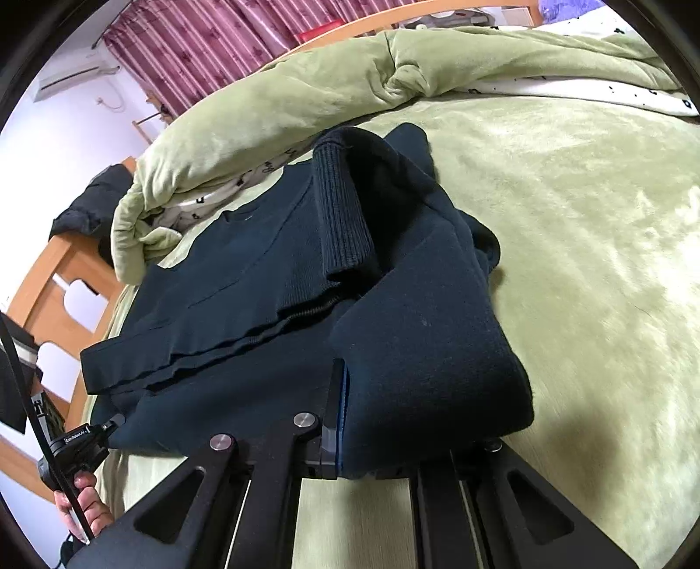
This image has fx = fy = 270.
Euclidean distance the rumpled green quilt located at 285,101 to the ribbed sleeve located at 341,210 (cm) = 45.4
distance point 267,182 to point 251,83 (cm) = 24.7
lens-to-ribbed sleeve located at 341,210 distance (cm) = 11.8
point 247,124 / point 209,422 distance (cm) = 50.1
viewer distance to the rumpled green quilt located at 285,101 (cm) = 39.8
